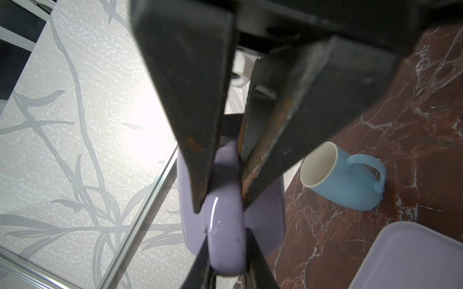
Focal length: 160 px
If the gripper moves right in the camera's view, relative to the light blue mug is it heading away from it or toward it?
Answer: toward it
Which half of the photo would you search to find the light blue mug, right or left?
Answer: right
